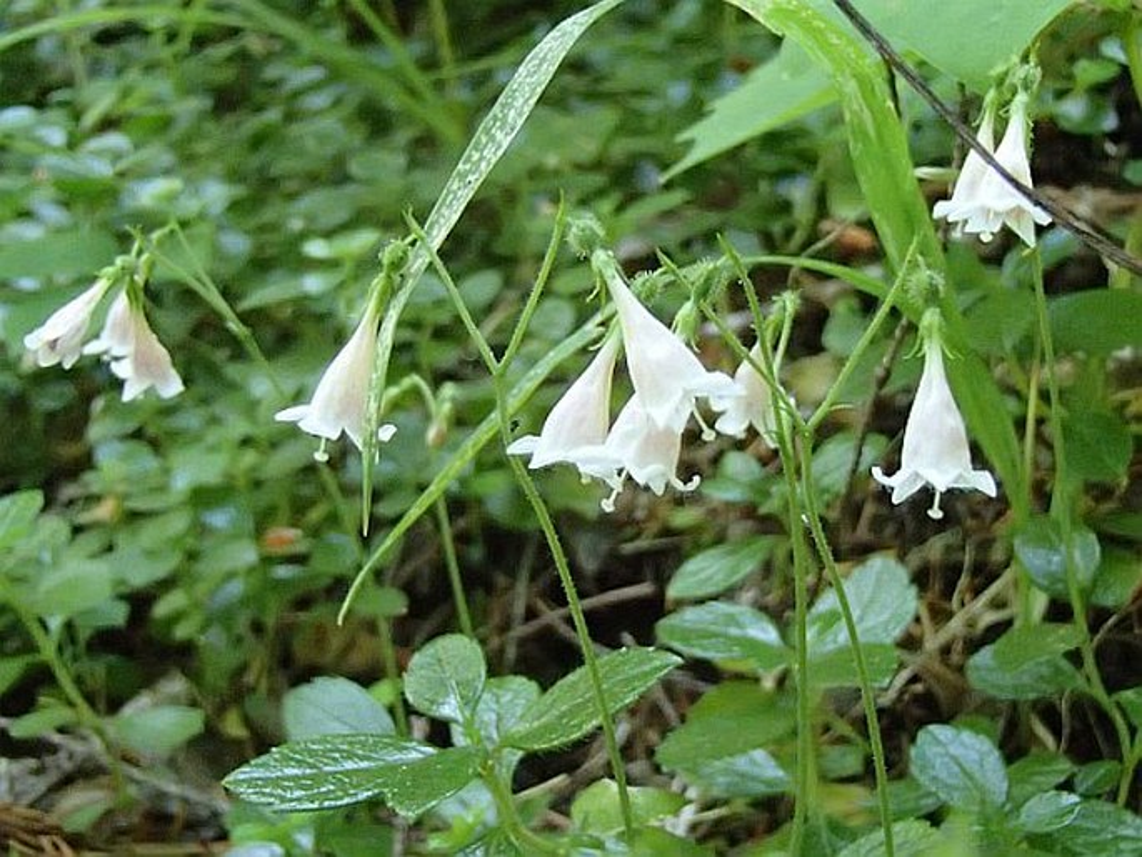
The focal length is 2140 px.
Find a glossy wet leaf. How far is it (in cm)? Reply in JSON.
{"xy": [579, 697], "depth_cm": 14.9}
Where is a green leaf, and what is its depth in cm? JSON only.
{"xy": [354, 772], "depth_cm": 14.4}
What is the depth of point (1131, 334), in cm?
17.9
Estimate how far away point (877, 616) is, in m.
0.166
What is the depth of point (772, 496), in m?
0.191
